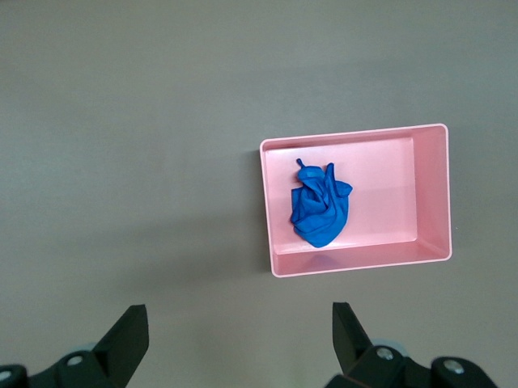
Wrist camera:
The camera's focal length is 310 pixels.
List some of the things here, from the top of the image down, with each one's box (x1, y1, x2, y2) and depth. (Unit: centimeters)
pink plastic bin: [261, 124, 452, 277], 64.0 cm
blue cloth: [291, 159, 353, 247], 59.1 cm

